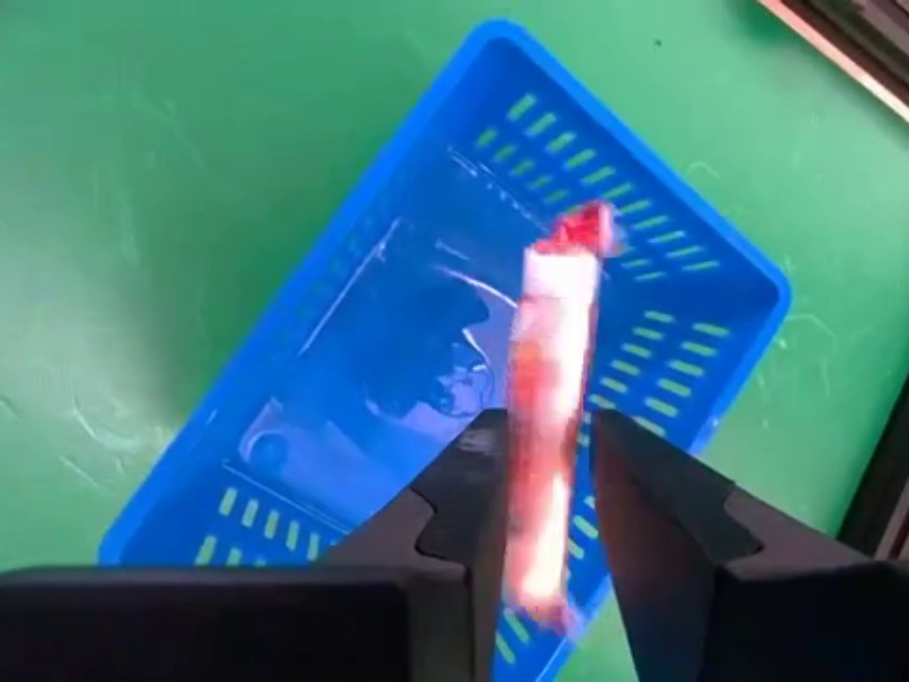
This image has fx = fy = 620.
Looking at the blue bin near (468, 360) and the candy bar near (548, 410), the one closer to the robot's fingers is the candy bar.
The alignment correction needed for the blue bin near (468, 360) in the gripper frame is 2.4 cm to the left and 2.5 cm down.
